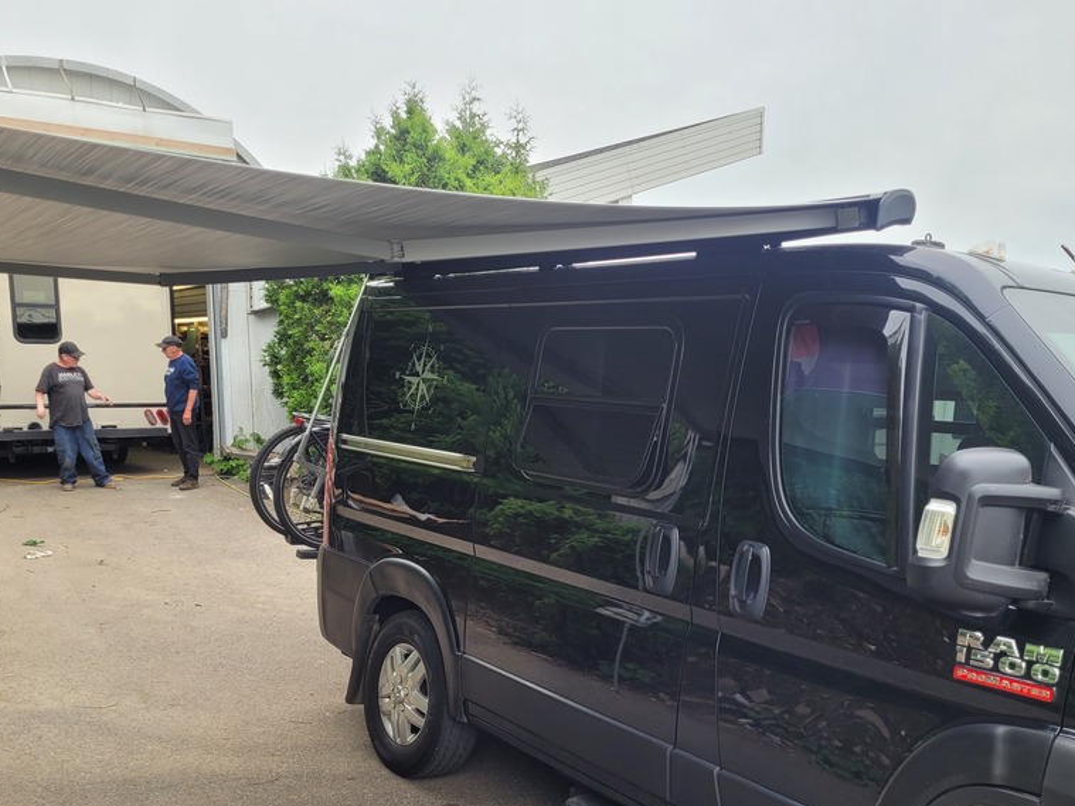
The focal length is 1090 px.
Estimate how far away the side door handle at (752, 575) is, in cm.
294.7
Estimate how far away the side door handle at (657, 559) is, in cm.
323.4
